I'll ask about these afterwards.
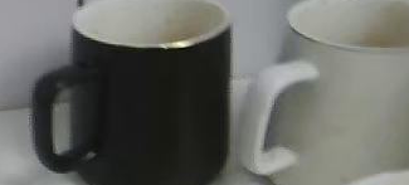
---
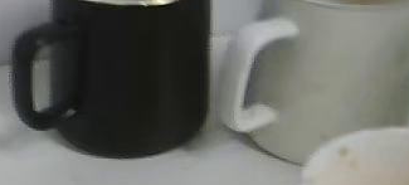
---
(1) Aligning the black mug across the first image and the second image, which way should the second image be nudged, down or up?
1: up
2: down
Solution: 2
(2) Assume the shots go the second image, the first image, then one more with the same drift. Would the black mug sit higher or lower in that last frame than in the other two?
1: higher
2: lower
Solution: 2
